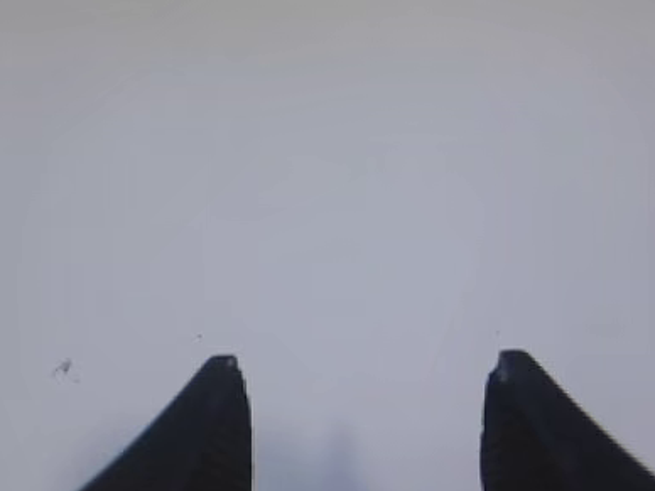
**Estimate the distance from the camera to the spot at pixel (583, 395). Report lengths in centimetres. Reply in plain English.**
34.4 centimetres or so.

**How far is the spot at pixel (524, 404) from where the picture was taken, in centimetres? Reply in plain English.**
It's about 9.9 centimetres away.

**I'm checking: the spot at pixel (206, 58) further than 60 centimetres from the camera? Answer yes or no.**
no

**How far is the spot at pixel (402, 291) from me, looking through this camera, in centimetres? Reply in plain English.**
37.1 centimetres.

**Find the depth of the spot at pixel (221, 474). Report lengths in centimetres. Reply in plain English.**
It's roughly 10.1 centimetres from the lens.

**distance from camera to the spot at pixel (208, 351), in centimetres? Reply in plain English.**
It's roughly 36.1 centimetres from the lens.

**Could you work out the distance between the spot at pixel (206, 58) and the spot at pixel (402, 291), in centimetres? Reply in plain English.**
Approximately 17.4 centimetres.

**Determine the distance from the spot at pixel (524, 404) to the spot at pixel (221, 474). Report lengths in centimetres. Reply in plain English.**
Straight line: 3.7 centimetres.

